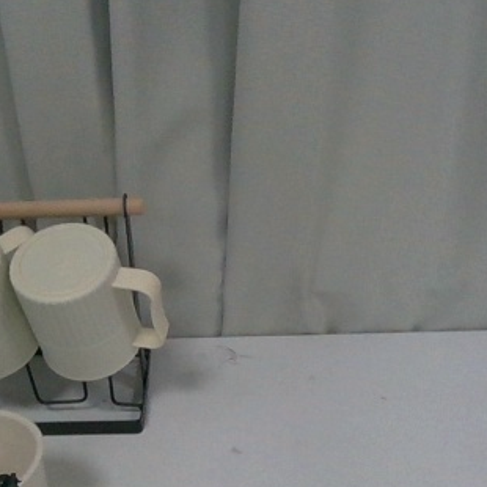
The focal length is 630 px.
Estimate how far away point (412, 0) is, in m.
0.46
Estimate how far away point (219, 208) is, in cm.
55.4
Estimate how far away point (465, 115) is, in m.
0.51
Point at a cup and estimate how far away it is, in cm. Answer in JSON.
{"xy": [74, 286], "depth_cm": 41.9}
